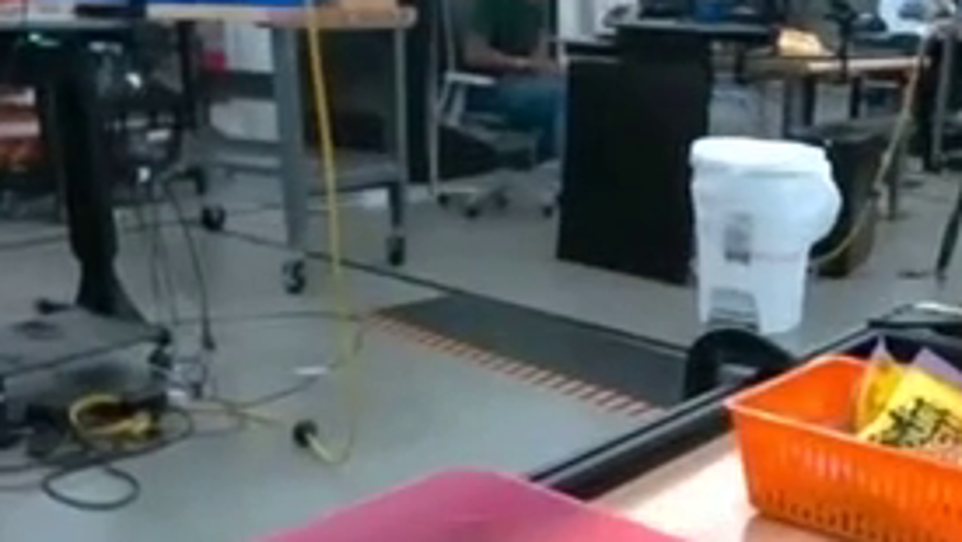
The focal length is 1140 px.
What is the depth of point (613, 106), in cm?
437.4
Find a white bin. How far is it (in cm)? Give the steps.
Position in the image: (764, 190)
Edges: (697, 236), (823, 236)
Apparent span = 823 - 697 = 126 px
Actual span ≈ 43.1 cm
Distance = focal length · actual span / apparent span = 1140 · 43.1 / 126 = 390.0 cm
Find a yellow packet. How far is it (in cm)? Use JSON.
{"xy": [935, 424], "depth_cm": 52.6}
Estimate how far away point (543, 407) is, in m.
3.172
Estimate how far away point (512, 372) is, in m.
3.427
